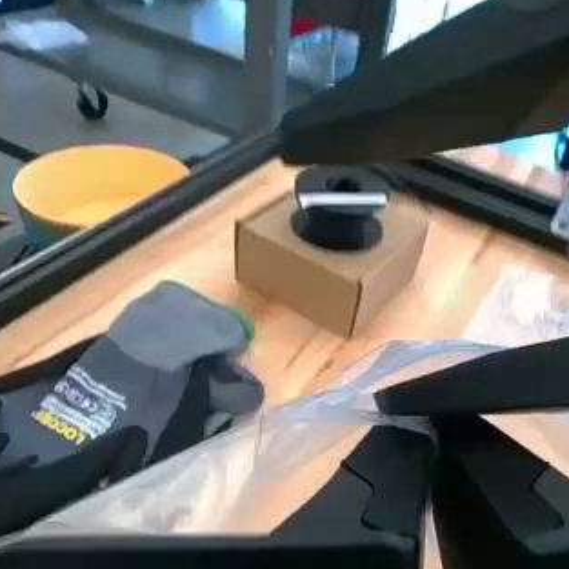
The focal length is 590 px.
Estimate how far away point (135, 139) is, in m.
2.24
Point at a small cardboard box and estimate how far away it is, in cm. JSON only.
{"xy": [331, 286], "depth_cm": 40.2}
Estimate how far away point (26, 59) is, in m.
1.76
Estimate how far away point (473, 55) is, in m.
0.09
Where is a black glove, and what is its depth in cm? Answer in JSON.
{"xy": [13, 444], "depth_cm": 29.3}
